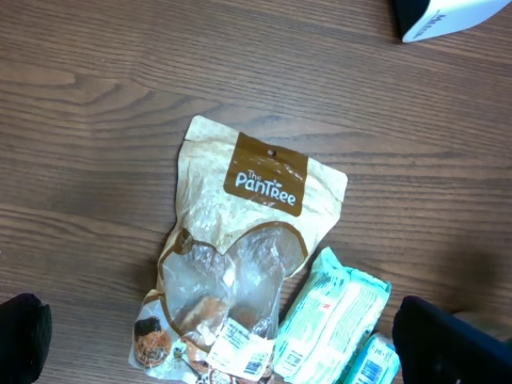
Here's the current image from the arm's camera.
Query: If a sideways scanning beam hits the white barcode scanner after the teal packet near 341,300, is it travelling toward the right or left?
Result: right
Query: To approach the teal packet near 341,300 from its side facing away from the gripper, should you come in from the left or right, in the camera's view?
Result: right
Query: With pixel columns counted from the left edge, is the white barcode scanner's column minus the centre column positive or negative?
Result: positive
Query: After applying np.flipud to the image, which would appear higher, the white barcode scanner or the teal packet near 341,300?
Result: the teal packet
